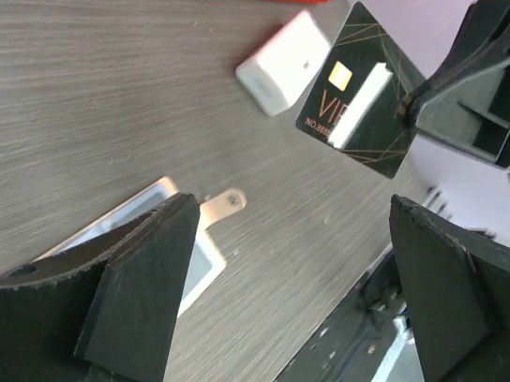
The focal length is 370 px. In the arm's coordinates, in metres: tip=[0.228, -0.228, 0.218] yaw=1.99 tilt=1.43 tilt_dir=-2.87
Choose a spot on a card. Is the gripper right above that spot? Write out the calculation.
Card: at (367, 81)
Where the gripper would land: (101, 273)
Error right in the picture ≈ 0.015 m
Error up in the picture ≈ 0.053 m
Picture right, in the arm's axes = (cos(yaw), sin(yaw)) = (cos(1.99), sin(1.99)) = (-0.407, 0.913)
Picture up, in the arm's axes = (-sin(yaw), cos(yaw)) = (-0.913, -0.407)
Move = error right * picture right + error up * picture up = 0.015 * (-0.407, 0.913) + 0.053 * (-0.913, -0.407) = (-0.054, -0.008) m
New position = tip + move = (0.228, -0.228) + (-0.054, -0.008) = (0.174, -0.236) m
Distance to move = sqrt((-0.054)^2 + (-0.008)^2) = 0.055 m
Lined up (within 0.02 m)? 0.055 >= 0.02, so no
